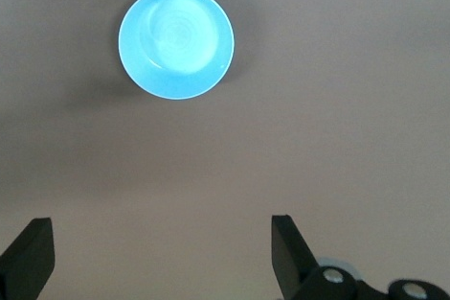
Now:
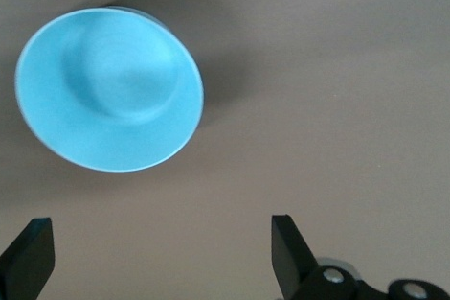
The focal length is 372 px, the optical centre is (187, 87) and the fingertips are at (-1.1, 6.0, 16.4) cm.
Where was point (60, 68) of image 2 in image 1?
[140, 30]
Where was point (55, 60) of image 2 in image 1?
[138, 24]
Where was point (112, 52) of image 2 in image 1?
[174, 23]
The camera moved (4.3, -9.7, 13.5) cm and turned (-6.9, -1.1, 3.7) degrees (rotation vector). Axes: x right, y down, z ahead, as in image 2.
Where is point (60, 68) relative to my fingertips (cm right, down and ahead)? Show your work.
In image 1: (140, 30)
Lens distortion: small
Corrected for the turn = (140, 30) rotated by (6.9, 1.1, -3.7) degrees = (141, -14)
Disparity in y = -14 - 68 = -82 px
Pixels from centre = -14 - 87 = -101 px
Depth = (focal length * move down - pixels from centre * move ahead) / disparity = (372 * (-9.7) - (-101) * 13.5) / (-82) = (-3608.4 - (-1363.5)) / (-82) = -2244.9 / (-82) = 27.4 cm
Right of the camera = (x - centre x) * depth / focal length = (60 - 187) * 27.4 / 372 = -9.4 cm
Down from the camera = (y - centre y) * depth / focal length = (68 - 87) * 27.4 / 372 = -1.4 cm
Offset = (right, down, depth) - fingertips = (-9.4, -1.4, 27.4) - (-1.1, 6.0, 16.4) = (-8.3, -7.4, 11.0) cm
Would closing now pinch that exact spot? no
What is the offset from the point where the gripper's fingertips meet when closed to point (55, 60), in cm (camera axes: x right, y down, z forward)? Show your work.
In image 1: (138, 24)
Lens distortion: small
Corrected for the turn = (138, 24) rotated by (6.9, 1.1, -3.7) degrees = (138, -20)
Disparity in x = 138 - 55 = 83 px
Pixels from centre = 138 - 187 = -49 px
Depth = (focal length * move right - pixels from centre * move ahead) / disparity = (372 * 4.3 - (-49) * 13.5) / 83 = (1599.6 - (-661.5)) / 83 = 2261.1 / 83 = 27.2 cm
Right of the camera = (x - centre x) * depth / focal length = (55 - 187) * 27.2 / 372 = -9.7 cm
Down from the camera = (y - centre y) * depth / focal length = (60 - 87) * 27.2 / 372 = -2.0 cm
Offset = (right, down, depth) - fingertips = (-9.7, -2.0, 27.2) - (-1.1, 6.0, 16.4) = (-8.6, -8.0, 10.8) cm
Would closing now pinch that exact spot? no
